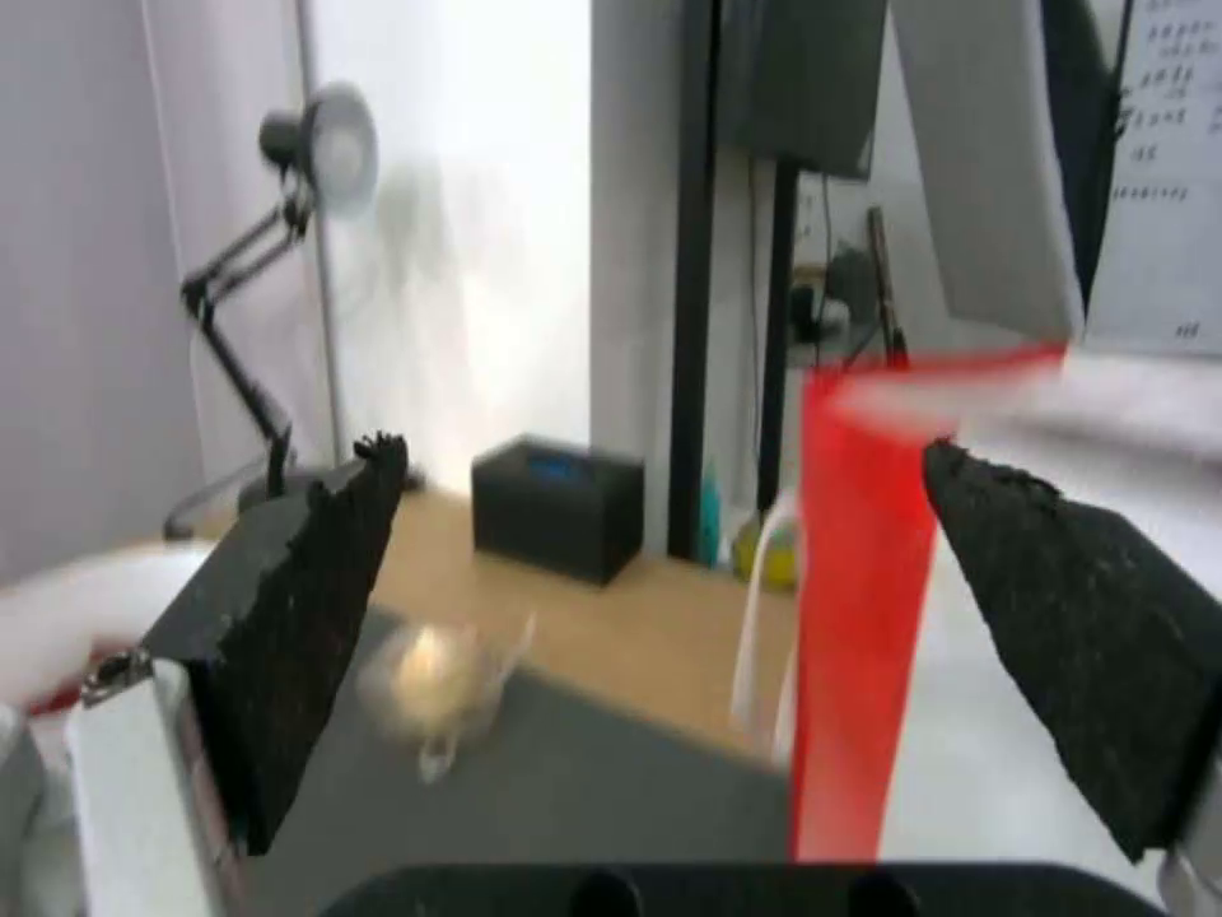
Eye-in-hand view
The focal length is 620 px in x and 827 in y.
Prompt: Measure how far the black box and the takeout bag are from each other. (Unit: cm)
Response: roughly 57.6 centimeters

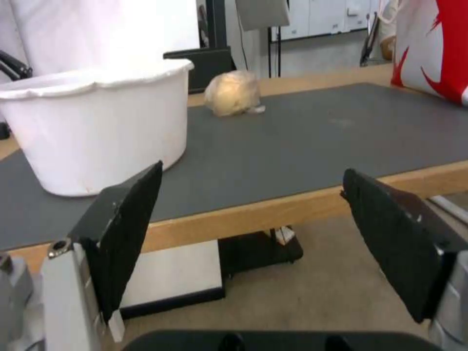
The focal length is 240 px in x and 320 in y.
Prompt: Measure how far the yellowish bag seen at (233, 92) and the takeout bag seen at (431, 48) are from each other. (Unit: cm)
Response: roughly 37.1 centimeters

